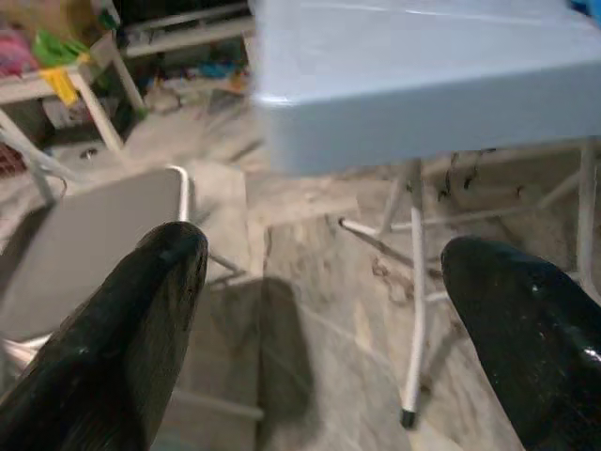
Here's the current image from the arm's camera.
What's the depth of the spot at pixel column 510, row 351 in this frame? 7.4 centimetres.
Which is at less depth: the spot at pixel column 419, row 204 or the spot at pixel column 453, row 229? The spot at pixel column 419, row 204.
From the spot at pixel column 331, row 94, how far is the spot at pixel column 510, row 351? 15.0 centimetres.
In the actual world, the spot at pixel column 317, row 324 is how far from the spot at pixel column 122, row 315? 94.3 centimetres.
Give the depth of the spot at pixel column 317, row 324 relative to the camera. 97.2 centimetres.
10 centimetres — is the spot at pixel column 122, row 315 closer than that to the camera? Yes.
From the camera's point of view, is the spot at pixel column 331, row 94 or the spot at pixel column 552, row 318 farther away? The spot at pixel column 331, row 94.
